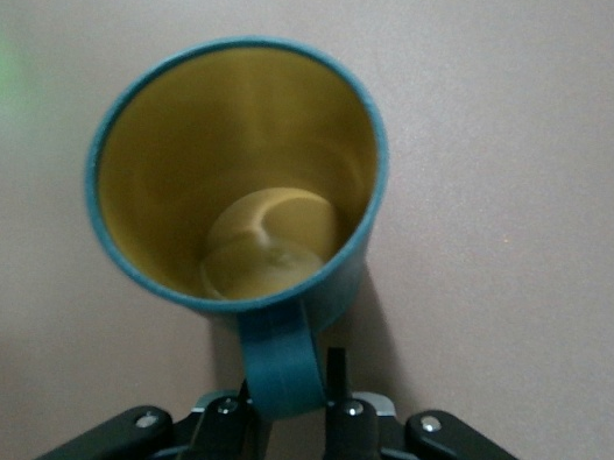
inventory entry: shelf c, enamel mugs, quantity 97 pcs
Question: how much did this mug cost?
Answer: i can't tell what it cost from a photo.

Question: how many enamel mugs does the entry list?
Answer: 97 pcs

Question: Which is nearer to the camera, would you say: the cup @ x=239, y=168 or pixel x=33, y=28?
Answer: cup @ x=239, y=168

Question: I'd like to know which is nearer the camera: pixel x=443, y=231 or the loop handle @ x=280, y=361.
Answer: loop handle @ x=280, y=361

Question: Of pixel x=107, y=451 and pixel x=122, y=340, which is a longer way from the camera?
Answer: pixel x=122, y=340

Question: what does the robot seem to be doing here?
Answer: it looks like the gripper is grasping, or about to grasp, a mug by its handle.

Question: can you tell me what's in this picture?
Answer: a blue mug with a yellowish inside sits on a plain, light surface, with black gripper fingers at its handle.

